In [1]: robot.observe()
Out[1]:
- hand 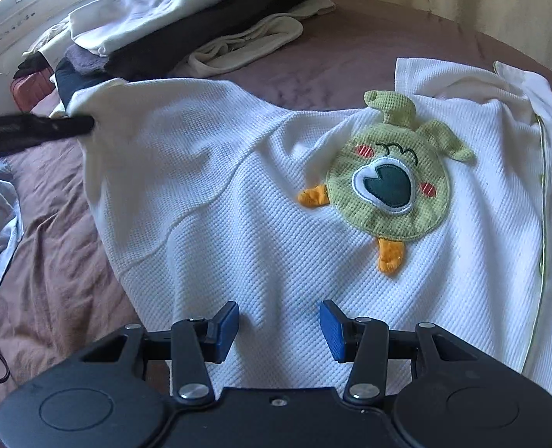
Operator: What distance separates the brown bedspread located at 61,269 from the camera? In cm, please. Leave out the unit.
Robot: 19.1
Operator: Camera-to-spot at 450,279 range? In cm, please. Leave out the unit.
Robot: 15.4
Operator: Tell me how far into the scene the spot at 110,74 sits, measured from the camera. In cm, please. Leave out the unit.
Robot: 25.9
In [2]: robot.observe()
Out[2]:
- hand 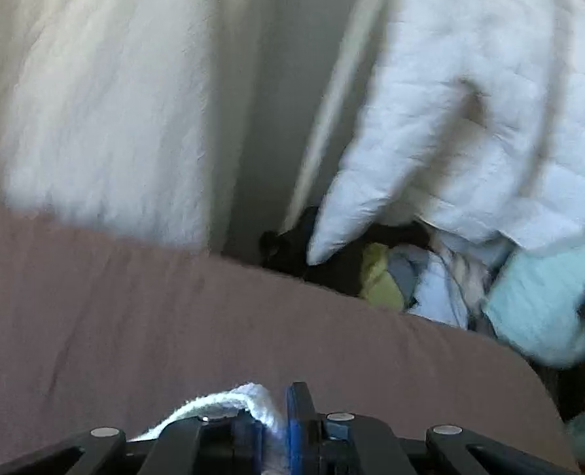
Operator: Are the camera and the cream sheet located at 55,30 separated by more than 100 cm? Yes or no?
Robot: no
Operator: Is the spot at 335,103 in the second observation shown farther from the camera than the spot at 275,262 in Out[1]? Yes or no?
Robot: yes
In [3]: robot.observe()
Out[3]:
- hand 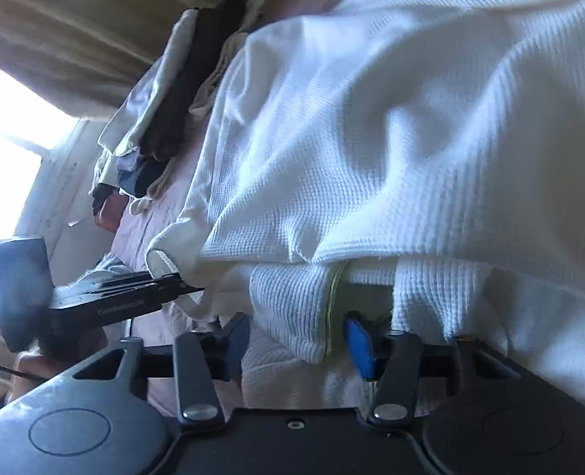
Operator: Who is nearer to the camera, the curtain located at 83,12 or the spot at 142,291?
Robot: spot at 142,291
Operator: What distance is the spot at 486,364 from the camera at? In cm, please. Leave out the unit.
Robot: 7.3
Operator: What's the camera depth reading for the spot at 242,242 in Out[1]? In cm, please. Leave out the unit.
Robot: 17.1
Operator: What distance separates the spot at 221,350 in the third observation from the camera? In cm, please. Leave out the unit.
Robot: 9.1
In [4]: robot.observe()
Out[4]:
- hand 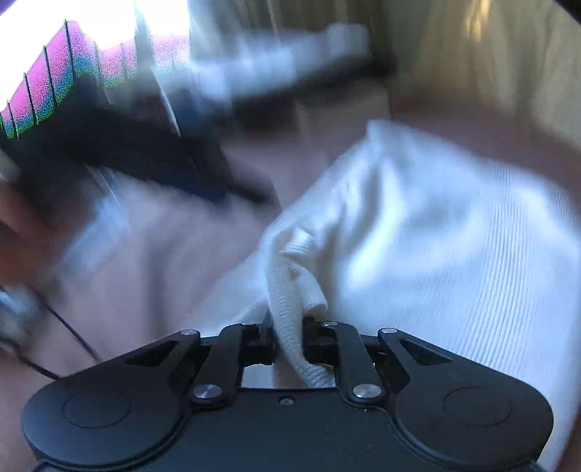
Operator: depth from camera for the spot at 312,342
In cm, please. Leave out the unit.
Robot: 9.3
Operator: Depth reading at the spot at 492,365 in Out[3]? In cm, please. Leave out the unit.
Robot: 7.1
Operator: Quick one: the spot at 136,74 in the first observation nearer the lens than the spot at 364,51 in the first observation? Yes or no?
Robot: yes
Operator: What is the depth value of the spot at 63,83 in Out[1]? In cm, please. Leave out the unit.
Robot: 29.9
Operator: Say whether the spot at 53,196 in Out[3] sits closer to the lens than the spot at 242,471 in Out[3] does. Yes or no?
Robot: no
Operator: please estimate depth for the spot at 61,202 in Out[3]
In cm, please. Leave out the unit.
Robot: 91.7
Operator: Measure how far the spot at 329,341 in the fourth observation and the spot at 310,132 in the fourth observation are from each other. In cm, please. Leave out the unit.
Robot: 35.0
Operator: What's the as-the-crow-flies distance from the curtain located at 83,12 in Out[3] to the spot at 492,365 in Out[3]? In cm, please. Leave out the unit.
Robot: 138.5
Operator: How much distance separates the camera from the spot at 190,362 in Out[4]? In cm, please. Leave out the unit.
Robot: 7.6
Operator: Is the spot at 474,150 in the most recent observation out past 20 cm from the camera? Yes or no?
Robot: yes
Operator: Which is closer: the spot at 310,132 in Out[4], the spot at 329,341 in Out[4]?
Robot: spot at 329,341 in Out[4]
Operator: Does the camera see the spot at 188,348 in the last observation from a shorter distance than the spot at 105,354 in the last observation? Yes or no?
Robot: yes
